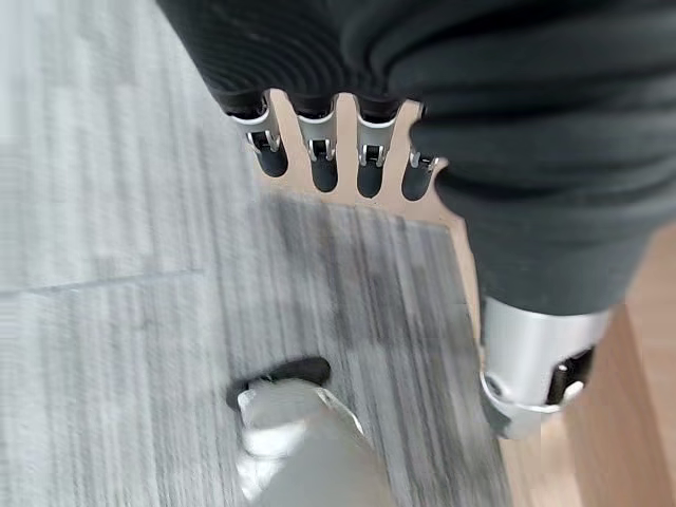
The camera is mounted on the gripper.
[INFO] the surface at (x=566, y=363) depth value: 72mm
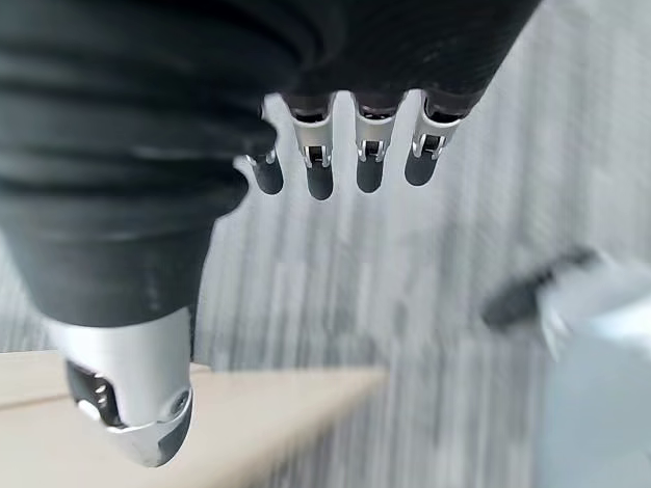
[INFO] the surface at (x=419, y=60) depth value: 76mm
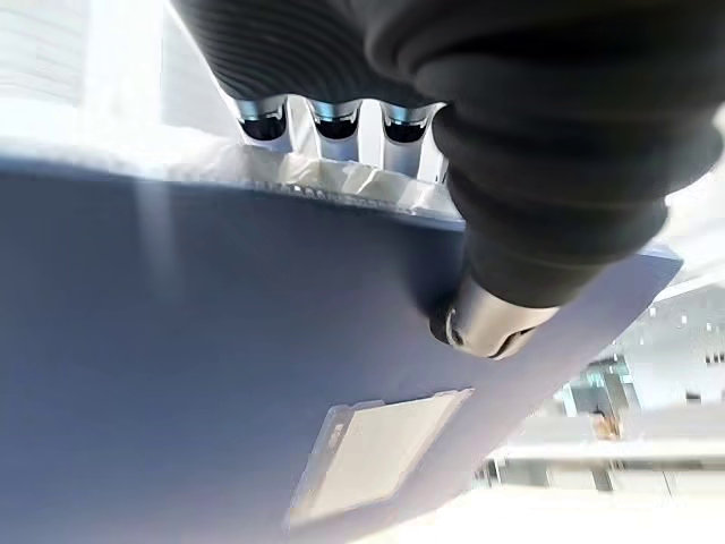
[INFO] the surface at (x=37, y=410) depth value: 88mm
